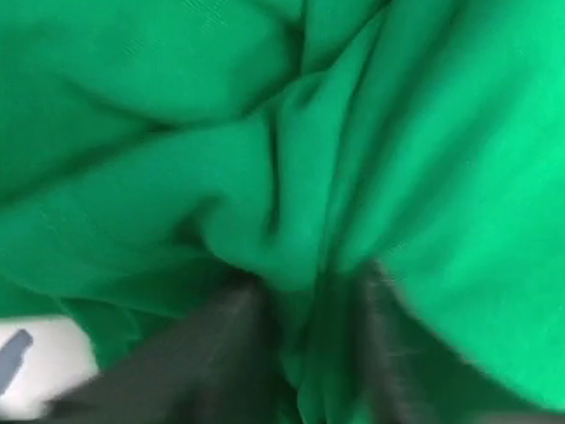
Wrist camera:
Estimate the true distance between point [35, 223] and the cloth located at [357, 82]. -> Somewhere around 6 cm.
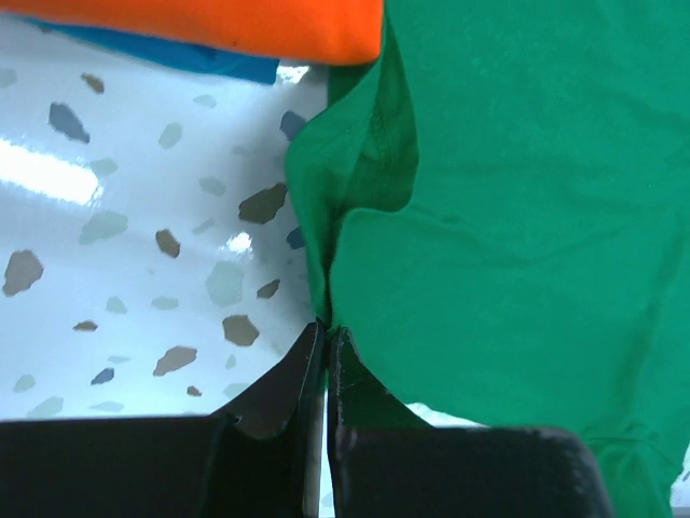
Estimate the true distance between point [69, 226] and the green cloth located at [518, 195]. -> Somewhere around 23 cm.
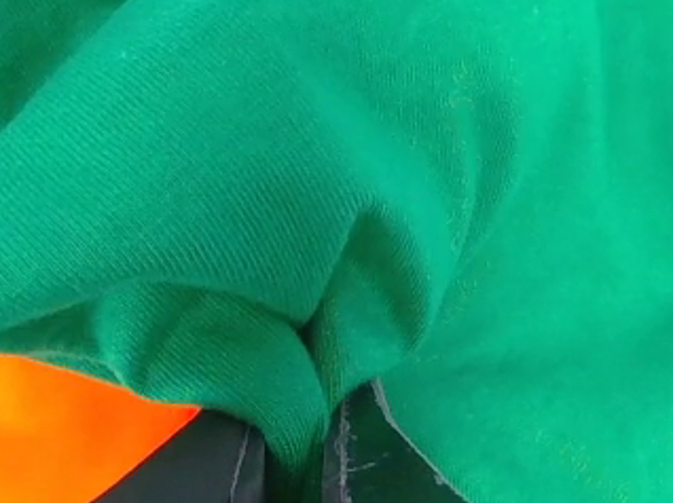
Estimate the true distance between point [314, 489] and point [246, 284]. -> Somewhere around 3 cm.
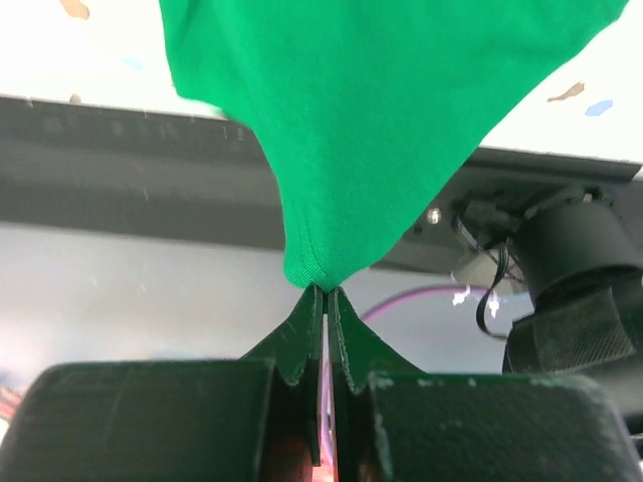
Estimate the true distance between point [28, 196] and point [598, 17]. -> Somewhere around 35 cm.
